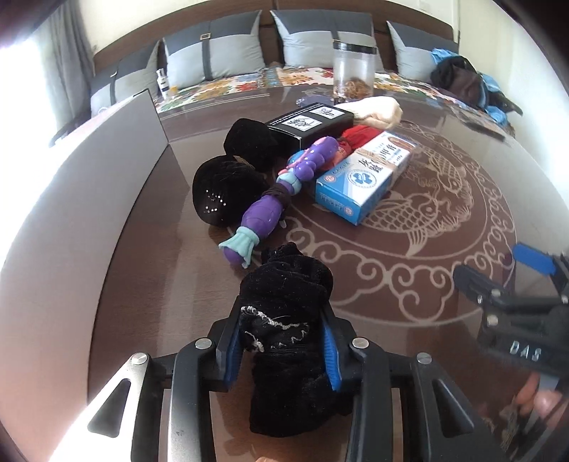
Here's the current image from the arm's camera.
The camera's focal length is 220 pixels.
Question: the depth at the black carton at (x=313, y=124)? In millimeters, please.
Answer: ~199mm

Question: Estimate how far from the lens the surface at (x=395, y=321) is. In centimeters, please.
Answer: ~11.8cm

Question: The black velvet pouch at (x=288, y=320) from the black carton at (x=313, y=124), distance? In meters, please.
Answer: ~0.192m

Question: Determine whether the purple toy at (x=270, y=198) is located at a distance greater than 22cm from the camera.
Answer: no

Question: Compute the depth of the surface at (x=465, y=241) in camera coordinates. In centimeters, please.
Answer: ~14.3cm

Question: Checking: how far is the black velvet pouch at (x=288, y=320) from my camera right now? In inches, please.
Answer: ~3.7in

